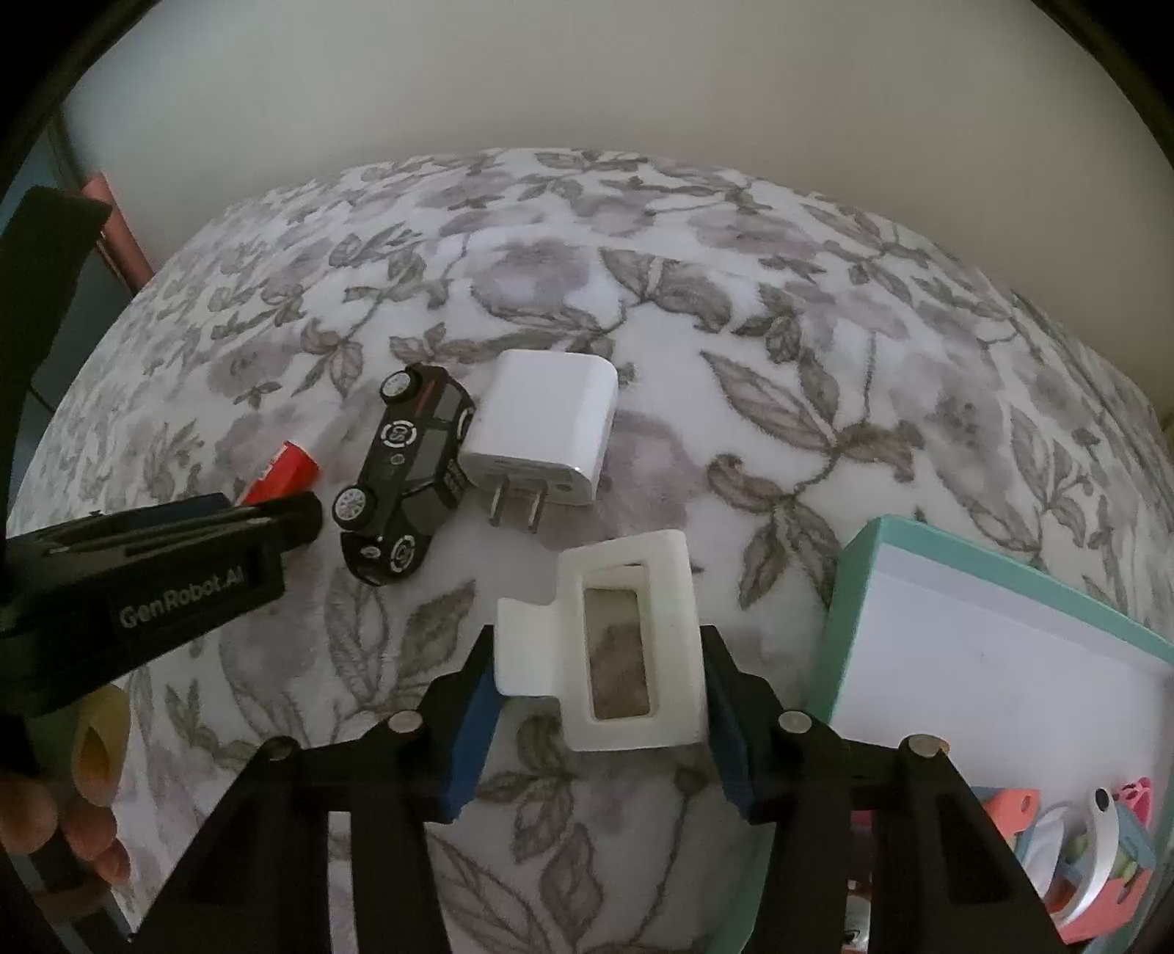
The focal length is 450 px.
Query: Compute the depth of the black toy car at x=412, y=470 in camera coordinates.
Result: ~0.120m
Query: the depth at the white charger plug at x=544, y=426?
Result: ~0.127m
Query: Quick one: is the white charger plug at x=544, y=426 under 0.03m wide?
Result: no
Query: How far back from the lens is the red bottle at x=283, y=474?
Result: ~0.137m
